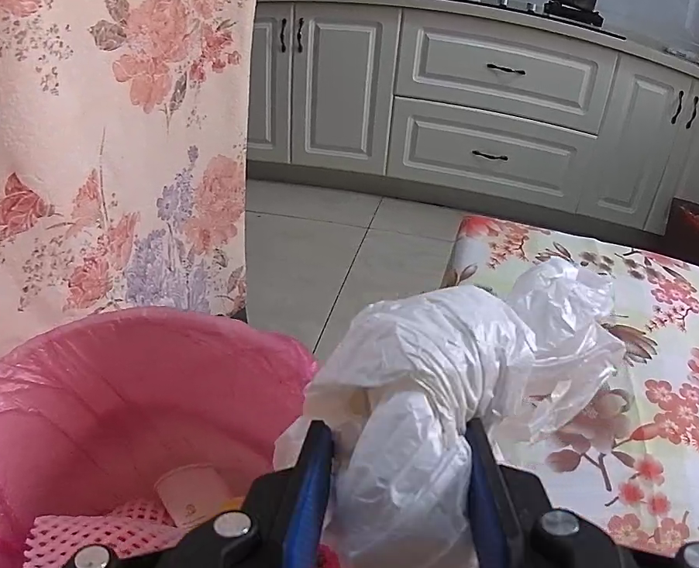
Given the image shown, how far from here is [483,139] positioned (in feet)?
5.185

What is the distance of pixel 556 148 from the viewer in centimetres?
151.8

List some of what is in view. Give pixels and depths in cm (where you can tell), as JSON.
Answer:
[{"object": "flowered curtain", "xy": [12, 80]}, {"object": "crumpled white plastic bag", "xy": [446, 390], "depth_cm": 10.6}, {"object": "paper cup", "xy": [194, 494], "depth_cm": 30.3}, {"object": "pink-lined trash bin", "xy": [12, 428], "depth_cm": 22.1}]

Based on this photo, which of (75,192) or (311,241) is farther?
(311,241)

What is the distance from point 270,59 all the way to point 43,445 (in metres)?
1.636

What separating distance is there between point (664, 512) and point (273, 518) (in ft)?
0.894

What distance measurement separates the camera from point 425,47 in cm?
145.0

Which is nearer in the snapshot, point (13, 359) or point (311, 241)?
point (13, 359)

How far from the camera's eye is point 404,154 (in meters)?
1.696

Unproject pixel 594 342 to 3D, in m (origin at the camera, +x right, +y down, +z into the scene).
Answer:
(0.081, 0.019, 0.144)

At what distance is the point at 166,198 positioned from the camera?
457 mm

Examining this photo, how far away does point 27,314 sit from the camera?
294mm

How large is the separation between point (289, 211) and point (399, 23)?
0.773 metres

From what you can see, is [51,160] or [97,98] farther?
[97,98]

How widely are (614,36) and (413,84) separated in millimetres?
715

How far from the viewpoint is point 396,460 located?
9.6cm

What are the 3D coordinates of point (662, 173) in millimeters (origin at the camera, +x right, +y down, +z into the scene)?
(1123, -425, 1438)

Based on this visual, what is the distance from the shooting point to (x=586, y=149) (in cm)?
148.9
